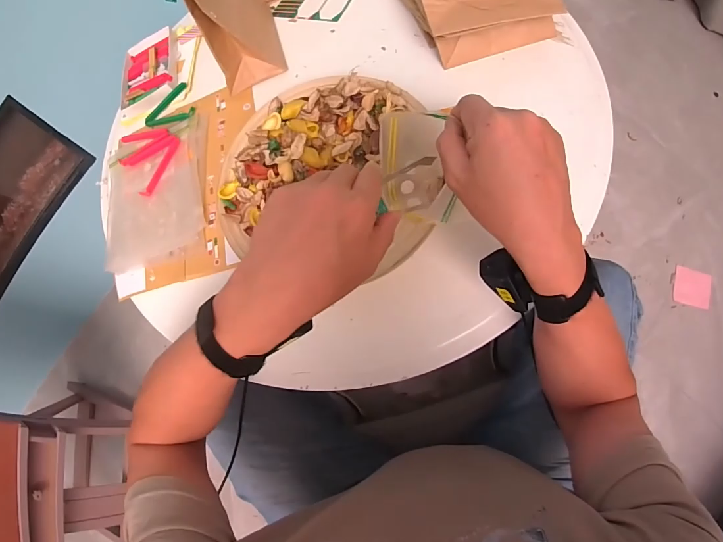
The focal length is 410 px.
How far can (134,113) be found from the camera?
62.9 cm

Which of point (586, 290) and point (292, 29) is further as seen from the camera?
point (292, 29)

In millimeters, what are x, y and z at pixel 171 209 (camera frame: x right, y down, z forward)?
(-286, -87, 559)

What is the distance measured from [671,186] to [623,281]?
89.4 cm

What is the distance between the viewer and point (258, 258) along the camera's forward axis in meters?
0.29

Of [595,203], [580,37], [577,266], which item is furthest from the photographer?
[580,37]

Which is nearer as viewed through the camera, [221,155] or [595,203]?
[595,203]

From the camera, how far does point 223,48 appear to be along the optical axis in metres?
0.52

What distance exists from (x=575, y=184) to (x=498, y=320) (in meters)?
0.20

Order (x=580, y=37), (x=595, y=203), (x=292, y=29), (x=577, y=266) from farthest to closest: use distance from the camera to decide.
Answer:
1. (x=292, y=29)
2. (x=580, y=37)
3. (x=595, y=203)
4. (x=577, y=266)

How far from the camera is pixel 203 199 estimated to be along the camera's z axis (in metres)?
0.56

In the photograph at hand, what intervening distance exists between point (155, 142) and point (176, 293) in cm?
26.6

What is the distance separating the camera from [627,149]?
1040mm

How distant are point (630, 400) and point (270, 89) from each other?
659mm

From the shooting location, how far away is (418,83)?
0.54 meters

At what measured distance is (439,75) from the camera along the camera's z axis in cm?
53.3

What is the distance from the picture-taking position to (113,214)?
58.6cm

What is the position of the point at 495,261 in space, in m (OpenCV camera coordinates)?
(0.116, -0.006, 0.337)

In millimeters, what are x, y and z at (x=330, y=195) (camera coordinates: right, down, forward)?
(-23, -55, 291)

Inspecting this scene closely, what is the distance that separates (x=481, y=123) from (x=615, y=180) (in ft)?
3.46

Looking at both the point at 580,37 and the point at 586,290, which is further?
the point at 580,37

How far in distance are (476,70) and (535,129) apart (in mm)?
336

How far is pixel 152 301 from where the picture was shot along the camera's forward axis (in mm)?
544
